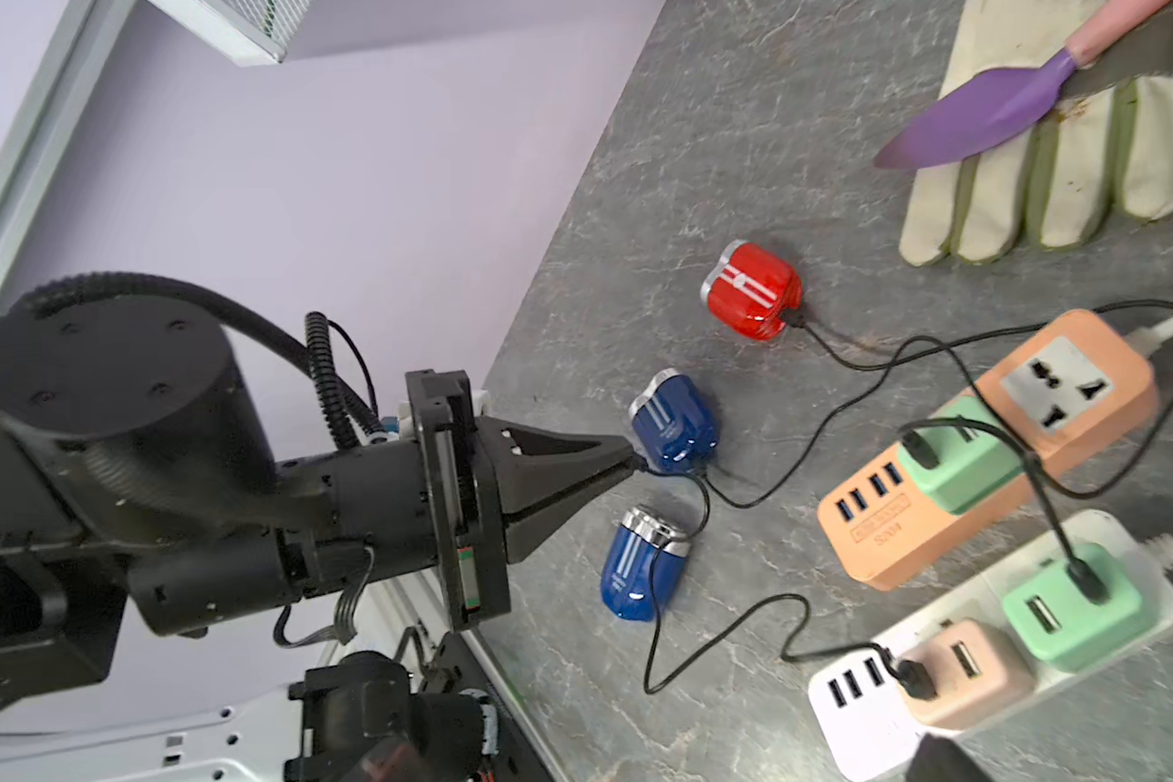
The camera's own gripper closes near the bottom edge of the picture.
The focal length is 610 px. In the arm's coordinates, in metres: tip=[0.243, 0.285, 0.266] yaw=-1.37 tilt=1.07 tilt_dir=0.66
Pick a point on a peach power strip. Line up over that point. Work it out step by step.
Peach power strip: pixel (1076, 392)
Going straight down, the gripper lands at: (1019, 758)
Gap right in the picture ≈ 0.061 m
Gap up in the picture ≈ 0.139 m
Picture right, in the arm's axes = (cos(yaw), sin(yaw)) = (cos(-1.37), sin(-1.37)) = (0.199, -0.980)
Picture up, in the arm's axes = (-sin(yaw), cos(yaw)) = (0.980, 0.199)
Move = gap right × picture right + gap up × picture up = 0.061 × (0.199, -0.980) + 0.139 × (0.980, 0.199) = (0.148, -0.032) m
New position = tip + move = (0.243, 0.285) + (0.148, -0.032) = (0.391, 0.253) m
Distance to move = √(0.148² + (-0.032)²) = 0.151 m
Lined up before moving (within 0.02 m)? 0.151 ≥ 0.02, so no
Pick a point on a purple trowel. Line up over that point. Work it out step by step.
Purple trowel: pixel (1003, 99)
Going straight down, the gripper lands at: (1019, 758)
Gap right in the picture ≈ 0.068 m, after correcting for the viewing angle (in raw pixels, the point is left of the landing spot)
Gap up in the picture ≈ 0.323 m
Picture right, in the arm's axes = (cos(yaw), sin(yaw)) = (cos(-1.37), sin(-1.37)) = (0.199, -0.980)
Picture up, in the arm's axes = (-sin(yaw), cos(yaw)) = (0.980, 0.199)
Move = gap right × picture right + gap up × picture up = 0.068 × (0.199, -0.980) + 0.323 × (0.980, 0.199) = (0.330, -0.002) m
New position = tip + move = (0.243, 0.285) + (0.330, -0.002) = (0.573, 0.283) m
Distance to move = √(0.330² + (-0.002)²) = 0.330 m
Lined up before moving (within 0.02 m)? 0.330 ≥ 0.02, so no
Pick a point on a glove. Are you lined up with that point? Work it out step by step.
Glove: pixel (1119, 138)
Going straight down, the gripper lands at: (1019, 758)
Gap right in the picture ≈ 0.109 m
Gap up in the picture ≈ 0.270 m
Picture right, in the arm's axes = (cos(yaw), sin(yaw)) = (cos(-1.37), sin(-1.37)) = (0.199, -0.980)
Picture up, in the arm's axes = (-sin(yaw), cos(yaw)) = (0.980, 0.199)
Move = gap right × picture right + gap up × picture up = 0.109 × (0.199, -0.980) + 0.270 × (0.980, 0.199) = (0.286, -0.053) m
New position = tip + move = (0.243, 0.285) + (0.286, -0.053) = (0.529, 0.232) m
Distance to move = √(0.286² + (-0.053)²) = 0.291 m
Lined up (within 0.02 m)? 0.291 ≥ 0.02, so no
